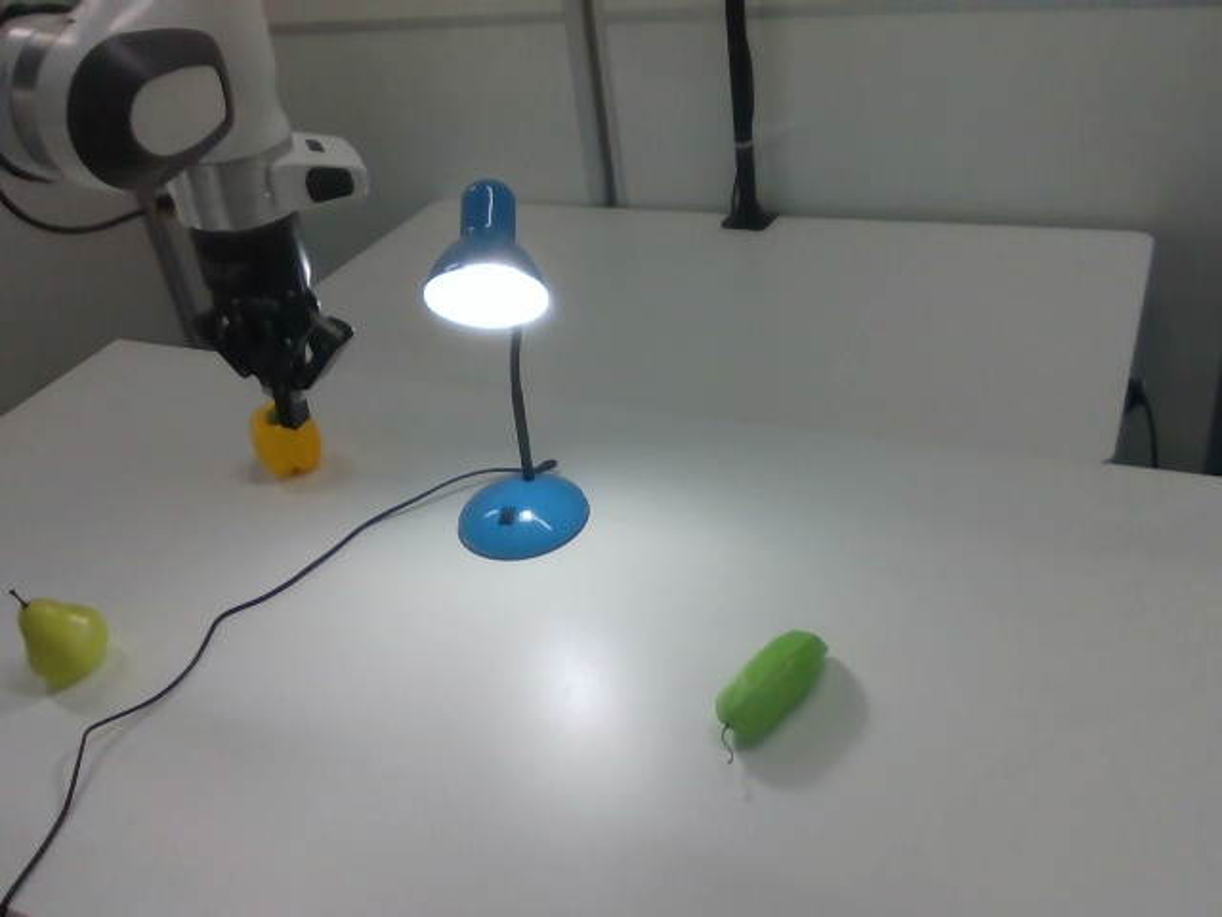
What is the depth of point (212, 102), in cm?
69.4
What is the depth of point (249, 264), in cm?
79.6
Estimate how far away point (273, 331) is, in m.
0.840
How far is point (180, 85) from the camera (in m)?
0.669
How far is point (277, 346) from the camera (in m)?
0.852
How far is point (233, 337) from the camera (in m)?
0.884
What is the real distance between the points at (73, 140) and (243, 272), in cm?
16.8
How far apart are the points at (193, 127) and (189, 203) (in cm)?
9.1
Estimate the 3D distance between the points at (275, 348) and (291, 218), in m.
0.098
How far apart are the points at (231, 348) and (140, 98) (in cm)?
25.9
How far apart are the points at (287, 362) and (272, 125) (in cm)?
18.1
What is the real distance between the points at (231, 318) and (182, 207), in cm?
10.0
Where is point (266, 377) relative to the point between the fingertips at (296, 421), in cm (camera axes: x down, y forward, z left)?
-3.2, -3.5, 1.4
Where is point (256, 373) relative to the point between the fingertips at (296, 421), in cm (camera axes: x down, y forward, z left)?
-3.6, -2.5, 2.4
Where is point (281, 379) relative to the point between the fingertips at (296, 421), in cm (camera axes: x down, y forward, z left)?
-3.0, -4.0, 0.1
